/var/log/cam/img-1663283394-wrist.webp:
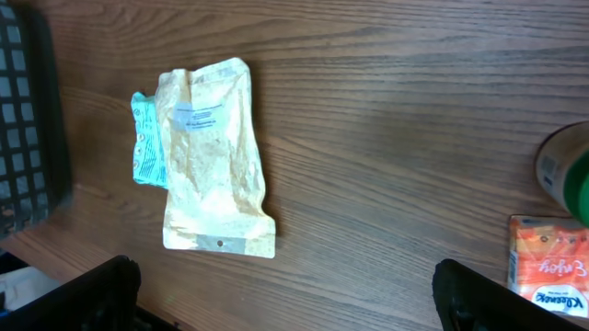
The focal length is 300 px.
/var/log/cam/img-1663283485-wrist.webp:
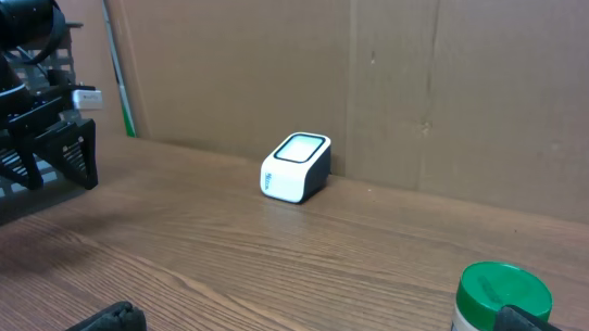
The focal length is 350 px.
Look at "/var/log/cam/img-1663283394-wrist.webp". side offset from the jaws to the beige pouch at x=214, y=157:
8.9 centimeters left.
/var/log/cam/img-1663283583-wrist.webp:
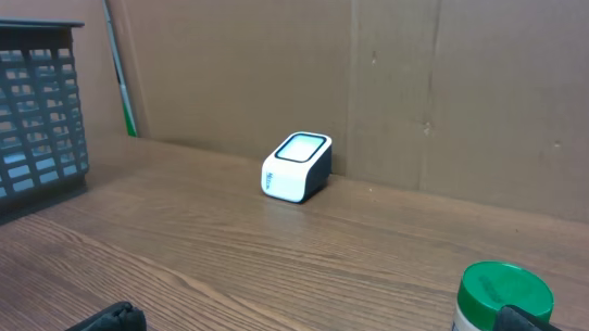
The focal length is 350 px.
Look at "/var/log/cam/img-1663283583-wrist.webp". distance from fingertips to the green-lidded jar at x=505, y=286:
23.1 centimeters.
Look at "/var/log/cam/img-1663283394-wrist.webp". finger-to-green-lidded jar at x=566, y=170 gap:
20.4 centimeters.
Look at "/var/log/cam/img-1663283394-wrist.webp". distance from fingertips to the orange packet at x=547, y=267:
24.9 centimeters.
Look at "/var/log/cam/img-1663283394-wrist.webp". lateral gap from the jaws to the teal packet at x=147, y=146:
19.3 centimeters left.
